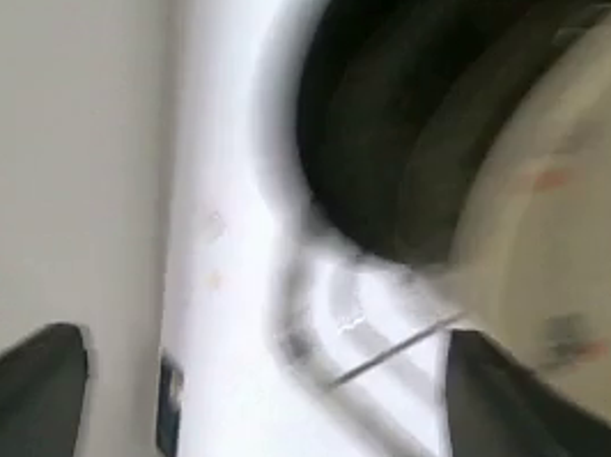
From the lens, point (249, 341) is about 0.633 m away.
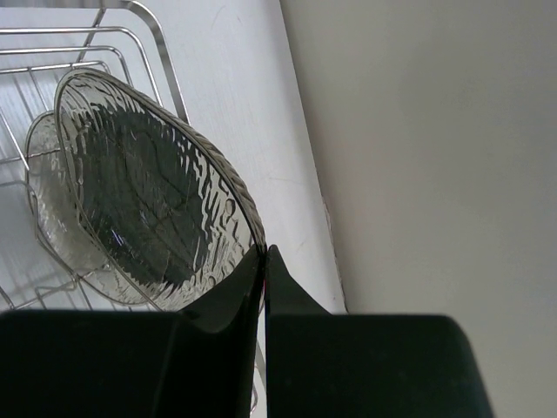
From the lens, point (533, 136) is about 0.336 m away.
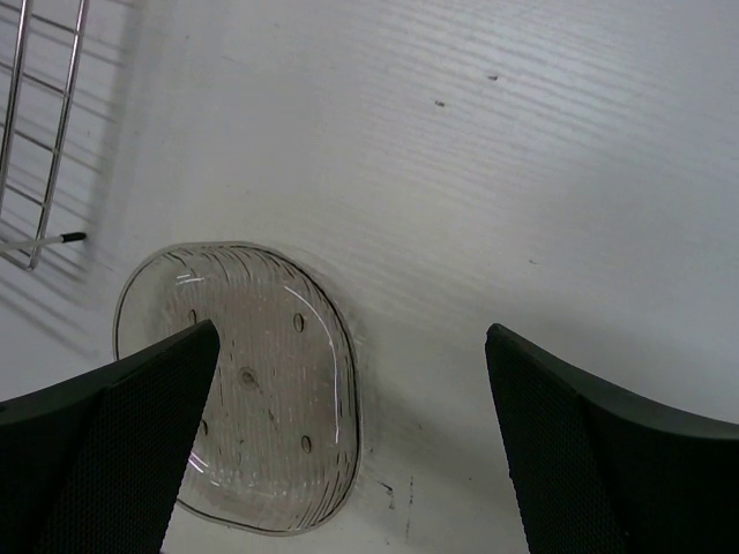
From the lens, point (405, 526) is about 0.218 m away.
